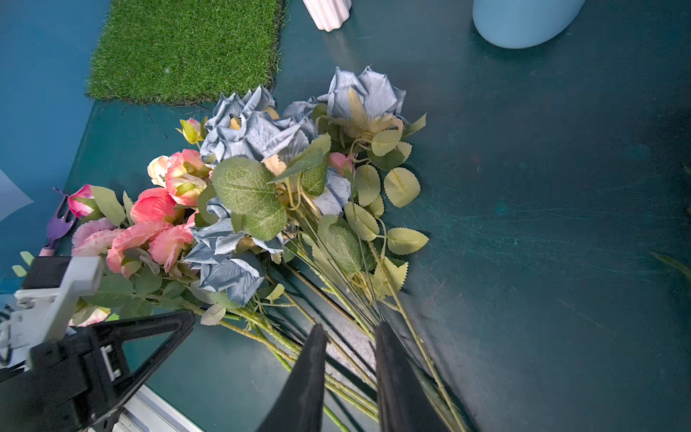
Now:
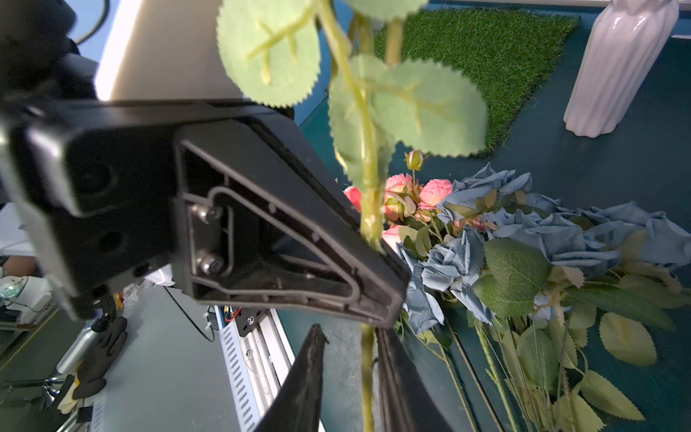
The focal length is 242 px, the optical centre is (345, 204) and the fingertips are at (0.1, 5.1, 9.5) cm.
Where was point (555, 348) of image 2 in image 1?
[354, 231]
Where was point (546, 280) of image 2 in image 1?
[272, 181]
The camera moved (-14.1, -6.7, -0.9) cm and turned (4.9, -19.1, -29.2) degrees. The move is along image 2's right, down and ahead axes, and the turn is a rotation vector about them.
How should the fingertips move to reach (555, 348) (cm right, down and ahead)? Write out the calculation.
Match in image 1: (354, 231)
Lens distortion: small
Without the rotation = (354, 231) rotated by (-4.9, 19.1, 29.2) degrees = (415, 276)
Disparity in x = 415 - 555 = -140 px
Pixels from centre = 415 - 345 = 70 px
Depth = (focal length × move right - pixels from centre × move ahead) / disparity = (242 × (-14.1) - 70 × (-0.9)) / (-140) = (-3412.2 - (-63)) / (-140) = -3349.2 / (-140) = 23.9 cm
Right of the camera ≈ 20.8 cm
Down from the camera ≈ 13.3 cm
Offset = (right, down, depth) - fingertips = (20.8, 13.3, 23.9) - (0.1, 5.1, 9.5) = (20.7, 8.2, 14.4) cm
Between the fingers? no
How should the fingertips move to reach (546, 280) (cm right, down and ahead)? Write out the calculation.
Match in image 1: (272, 181)
Lens distortion: small
Without the rotation = (272, 181) rotated by (-4.9, 19.1, 29.2) degrees = (366, 190)
Disparity in x = 366 - 546 = -180 px
Pixels from centre = 366 - 345 = 21 px
Depth = (focal length × move right - pixels from centre × move ahead) / disparity = (242 × (-14.1) - 21 × (-0.9)) / (-180) = (-3412.2 - (-18.9)) / (-180) = -3393.3 / (-180) = 18.9 cm
Right of the camera ≈ 15.8 cm
Down from the camera ≈ 5.5 cm
Offset = (right, down, depth) - fingertips = (15.8, 5.5, 18.9) - (0.1, 5.1, 9.5) = (15.7, 0.4, 9.4) cm
Between the fingers? no
